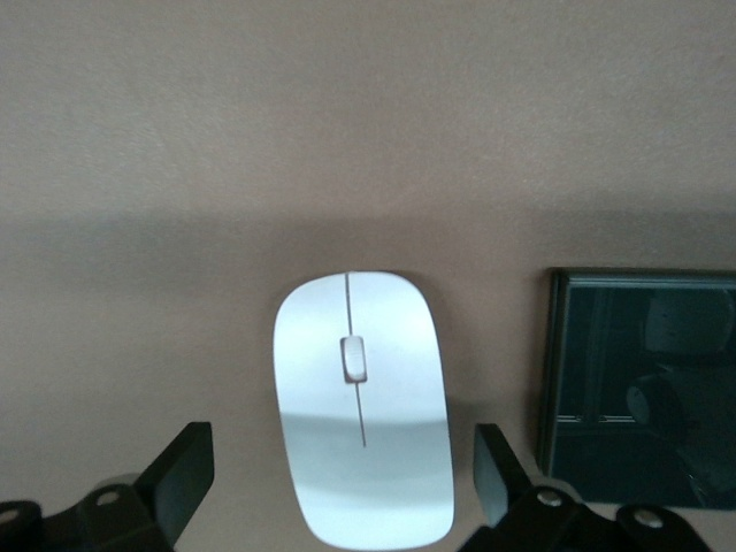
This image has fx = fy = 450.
Operator question: how far should I jog the arm left/right and up/down to center on the glossy white oval mouse at (362, 404)? [centimetres] Answer: Right by 0.8 centimeters; up by 2.4 centimeters
